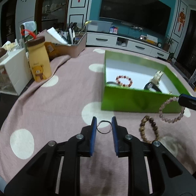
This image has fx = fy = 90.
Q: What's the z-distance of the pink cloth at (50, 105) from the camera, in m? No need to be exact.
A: 0.20m
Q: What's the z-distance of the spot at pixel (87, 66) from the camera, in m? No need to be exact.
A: 0.35m
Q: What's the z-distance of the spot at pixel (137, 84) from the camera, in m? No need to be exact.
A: 0.30m
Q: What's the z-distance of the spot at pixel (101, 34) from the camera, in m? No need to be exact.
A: 1.47m
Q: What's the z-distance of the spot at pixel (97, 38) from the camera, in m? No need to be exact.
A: 1.54m
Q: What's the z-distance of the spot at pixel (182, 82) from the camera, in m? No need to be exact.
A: 0.39m
